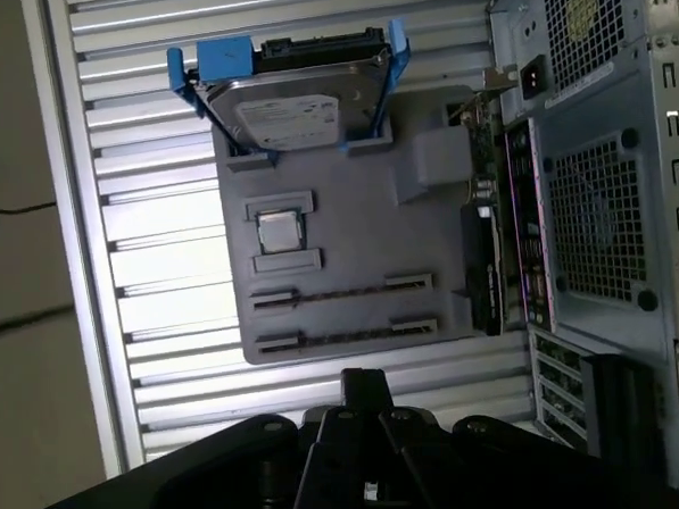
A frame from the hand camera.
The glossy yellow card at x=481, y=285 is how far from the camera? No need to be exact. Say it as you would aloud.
Not visible
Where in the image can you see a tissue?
Not in the image
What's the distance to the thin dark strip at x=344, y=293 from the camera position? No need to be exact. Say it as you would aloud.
Thirty-seven centimetres
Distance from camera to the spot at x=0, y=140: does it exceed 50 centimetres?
Yes
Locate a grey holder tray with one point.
x=422, y=256
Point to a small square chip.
x=276, y=228
